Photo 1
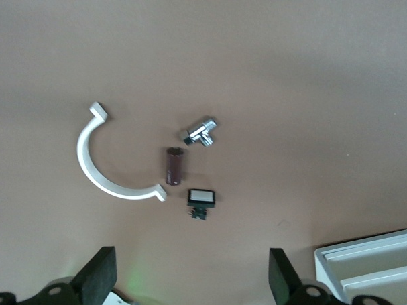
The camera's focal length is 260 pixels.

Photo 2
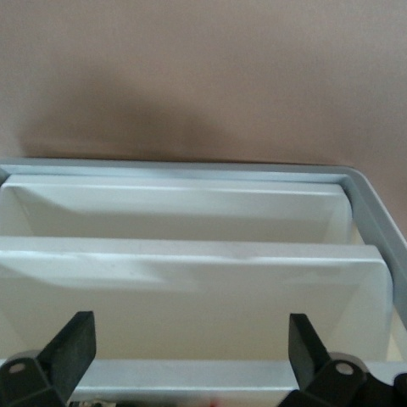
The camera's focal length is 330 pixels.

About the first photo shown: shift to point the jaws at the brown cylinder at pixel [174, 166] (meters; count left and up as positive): 0.05, 0.03
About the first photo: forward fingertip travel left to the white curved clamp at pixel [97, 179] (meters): 0.29
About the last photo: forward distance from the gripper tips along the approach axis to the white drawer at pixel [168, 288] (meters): 0.04
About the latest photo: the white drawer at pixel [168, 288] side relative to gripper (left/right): left
